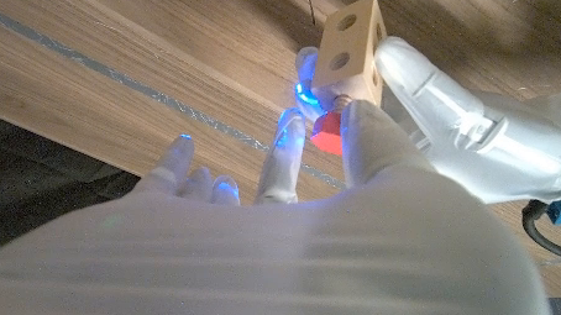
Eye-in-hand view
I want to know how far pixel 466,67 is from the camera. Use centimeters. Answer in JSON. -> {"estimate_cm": 28.7}
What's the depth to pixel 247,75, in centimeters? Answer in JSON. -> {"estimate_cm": 32.1}
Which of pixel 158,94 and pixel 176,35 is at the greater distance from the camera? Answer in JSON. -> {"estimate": "pixel 158,94"}
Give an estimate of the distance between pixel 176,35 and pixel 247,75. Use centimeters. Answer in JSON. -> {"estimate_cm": 8.6}
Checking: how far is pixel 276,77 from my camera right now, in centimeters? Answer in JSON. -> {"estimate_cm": 31.8}
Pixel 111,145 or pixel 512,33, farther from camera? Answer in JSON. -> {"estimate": "pixel 111,145"}
